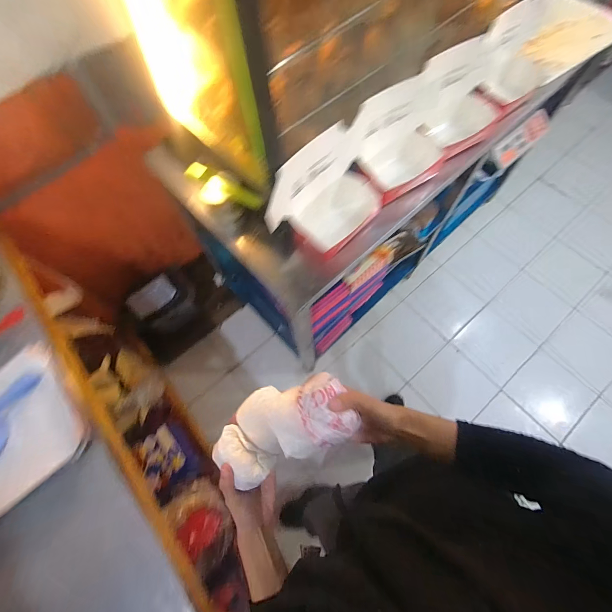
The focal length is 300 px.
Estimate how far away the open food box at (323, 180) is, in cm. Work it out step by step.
Endpoints: (265, 222), (356, 140)
True size ≈ 26.5 cm
Size in the image = √((356 − 265)² + (222 − 140)²) = 122 px
Depth = focal length × true size ÷ size in the image = 300 × 26.5 ÷ 122 = 65.2 cm
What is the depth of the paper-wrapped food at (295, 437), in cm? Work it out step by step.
Endpoints: (217, 468), (355, 412)
True size ≈ 18.6 cm
Size in the image = √((355 − 217)² + (468 − 412)²) = 149 px
Depth = focal length × true size ÷ size in the image = 300 × 18.6 ÷ 149 = 37.4 cm
